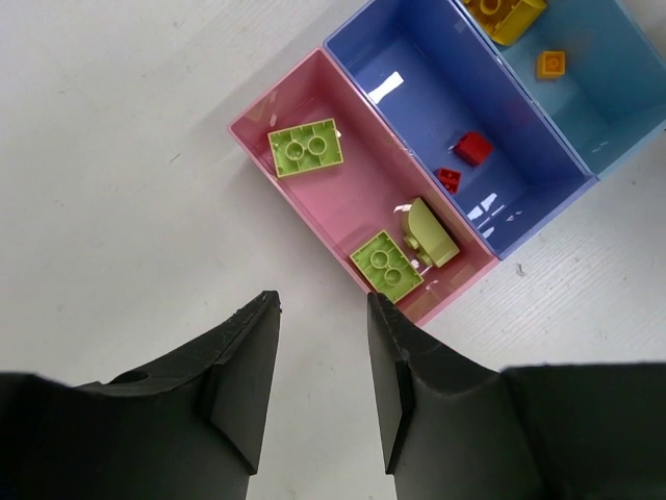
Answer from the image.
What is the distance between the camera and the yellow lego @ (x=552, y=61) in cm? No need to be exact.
Around 29 cm
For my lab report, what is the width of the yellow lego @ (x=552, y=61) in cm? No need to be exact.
Around 2 cm
